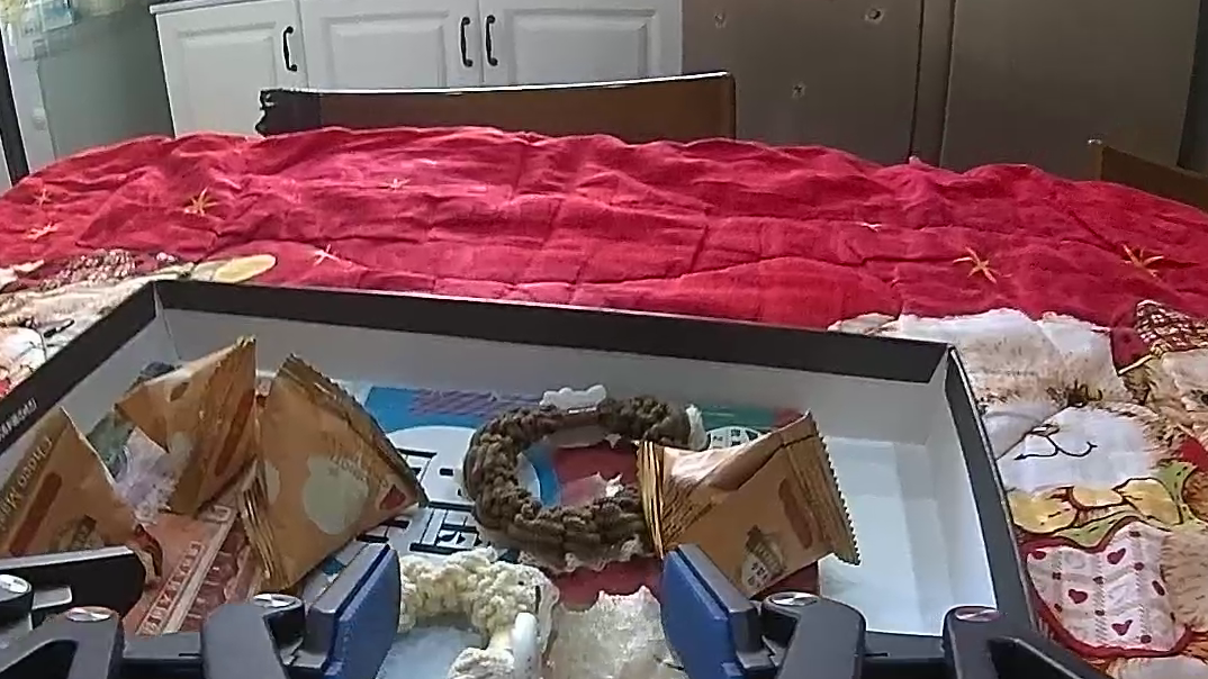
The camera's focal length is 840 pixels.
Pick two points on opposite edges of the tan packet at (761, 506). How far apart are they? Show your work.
True size ≈ 5.0 cm
Endpoints: (649, 527), (839, 493)
Size in the image = √((839 - 649)² + (527 - 493)²) = 193 px
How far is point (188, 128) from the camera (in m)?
2.046
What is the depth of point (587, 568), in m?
0.227
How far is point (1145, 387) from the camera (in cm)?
28.9
